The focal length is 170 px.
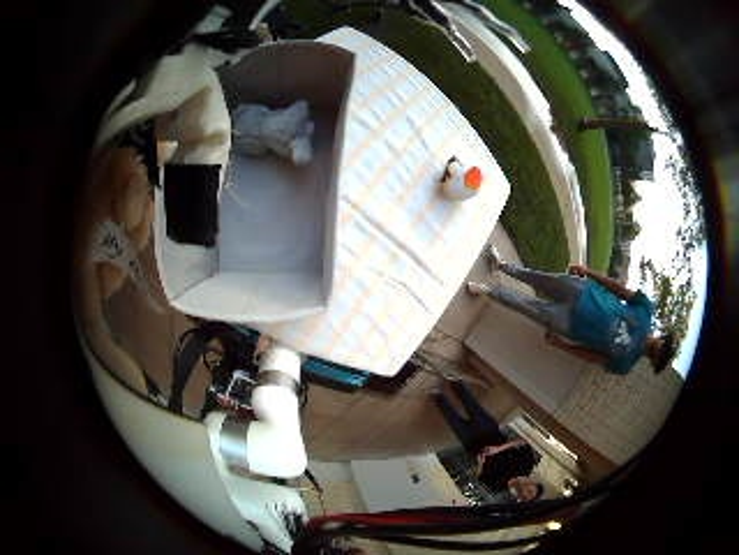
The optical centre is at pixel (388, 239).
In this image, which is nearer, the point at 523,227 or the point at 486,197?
the point at 486,197

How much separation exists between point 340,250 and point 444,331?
1589mm

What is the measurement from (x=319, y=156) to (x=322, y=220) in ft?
0.397

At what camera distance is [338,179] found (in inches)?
6.57

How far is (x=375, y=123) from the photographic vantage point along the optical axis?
1.006ft

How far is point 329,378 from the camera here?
0.464 metres

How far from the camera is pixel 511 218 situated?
154.7 cm

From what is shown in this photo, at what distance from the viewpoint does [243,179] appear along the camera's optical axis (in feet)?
0.787

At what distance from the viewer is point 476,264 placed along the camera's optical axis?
1530 mm

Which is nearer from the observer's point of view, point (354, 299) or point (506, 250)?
point (354, 299)

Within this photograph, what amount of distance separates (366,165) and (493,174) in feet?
1.296

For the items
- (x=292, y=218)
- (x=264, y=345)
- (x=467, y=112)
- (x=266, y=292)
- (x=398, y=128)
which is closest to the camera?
(x=266, y=292)

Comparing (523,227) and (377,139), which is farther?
(523,227)

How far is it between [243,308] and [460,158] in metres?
0.540

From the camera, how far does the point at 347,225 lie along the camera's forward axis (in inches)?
13.12

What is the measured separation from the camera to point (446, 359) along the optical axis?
1.680 meters

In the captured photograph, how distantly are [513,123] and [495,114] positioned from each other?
0.334 m

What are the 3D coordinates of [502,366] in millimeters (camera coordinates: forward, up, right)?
(1219, -1012, 1086)

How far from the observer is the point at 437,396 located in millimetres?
1798

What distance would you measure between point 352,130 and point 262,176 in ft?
0.637

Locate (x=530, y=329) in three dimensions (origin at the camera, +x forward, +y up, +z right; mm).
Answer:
(1214, -674, 1346)

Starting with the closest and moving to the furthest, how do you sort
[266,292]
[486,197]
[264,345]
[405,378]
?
1. [266,292]
2. [264,345]
3. [486,197]
4. [405,378]

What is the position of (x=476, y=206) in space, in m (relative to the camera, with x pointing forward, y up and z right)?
(0.440, 0.139, 0.260)
